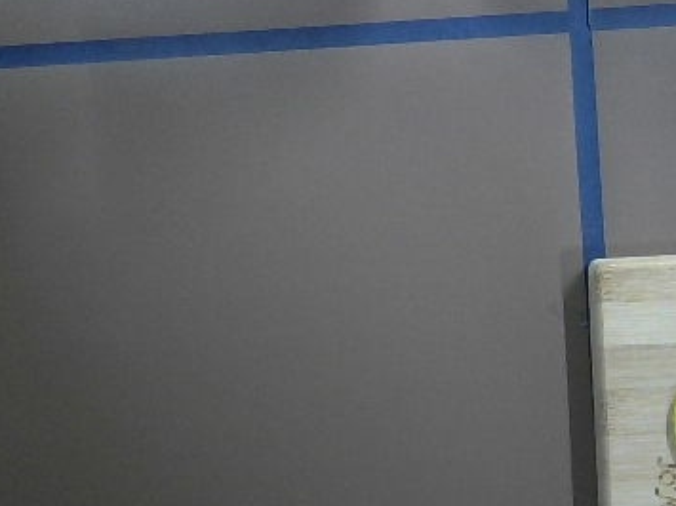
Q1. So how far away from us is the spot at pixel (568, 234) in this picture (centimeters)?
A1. The spot at pixel (568, 234) sits about 38 centimeters away.

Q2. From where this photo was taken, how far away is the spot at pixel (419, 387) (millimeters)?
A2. 394 millimeters.

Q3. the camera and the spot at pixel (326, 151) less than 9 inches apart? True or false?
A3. false

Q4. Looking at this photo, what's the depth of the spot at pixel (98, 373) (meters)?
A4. 0.41 meters from the camera.

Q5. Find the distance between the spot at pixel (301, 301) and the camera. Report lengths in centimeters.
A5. 40 centimeters or so.

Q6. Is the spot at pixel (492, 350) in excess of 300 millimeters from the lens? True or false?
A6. true

